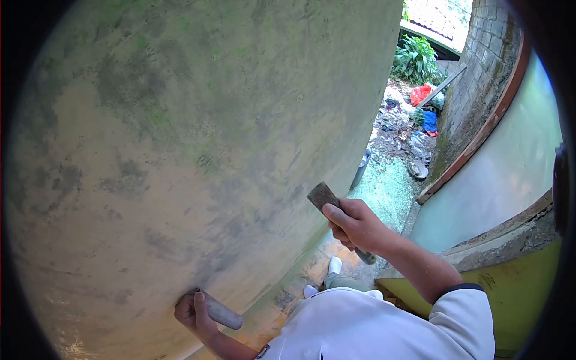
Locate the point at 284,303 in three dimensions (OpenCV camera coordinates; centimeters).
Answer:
(-1.7, 88.6, 123.2)

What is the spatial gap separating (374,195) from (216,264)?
1.634 m

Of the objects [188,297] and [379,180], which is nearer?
[188,297]

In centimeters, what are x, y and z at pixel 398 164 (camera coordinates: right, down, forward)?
(122.5, -26.4, 172.9)

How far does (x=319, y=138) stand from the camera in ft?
0.893

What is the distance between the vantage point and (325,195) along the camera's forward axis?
0.287 meters

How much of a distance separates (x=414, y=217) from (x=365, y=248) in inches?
63.09

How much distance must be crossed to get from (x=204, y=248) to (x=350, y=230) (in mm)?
208

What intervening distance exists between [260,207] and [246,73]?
190 mm

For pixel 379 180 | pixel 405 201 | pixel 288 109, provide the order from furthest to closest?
1. pixel 379 180
2. pixel 405 201
3. pixel 288 109

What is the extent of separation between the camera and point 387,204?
1.550 meters

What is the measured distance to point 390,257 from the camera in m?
0.249

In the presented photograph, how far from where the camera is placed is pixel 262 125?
6.39 inches

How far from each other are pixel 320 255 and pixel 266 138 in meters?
1.404

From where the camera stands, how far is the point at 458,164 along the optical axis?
81.3 cm

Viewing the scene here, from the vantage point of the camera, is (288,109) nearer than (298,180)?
Yes

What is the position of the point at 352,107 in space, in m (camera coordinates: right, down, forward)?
(0.117, -0.144, 0.289)

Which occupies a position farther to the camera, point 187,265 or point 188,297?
point 188,297

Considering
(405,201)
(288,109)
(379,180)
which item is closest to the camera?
(288,109)

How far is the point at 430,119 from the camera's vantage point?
177.2cm

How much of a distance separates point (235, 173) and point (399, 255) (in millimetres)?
263

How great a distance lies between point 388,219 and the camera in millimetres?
1480

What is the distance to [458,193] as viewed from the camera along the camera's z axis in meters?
0.774
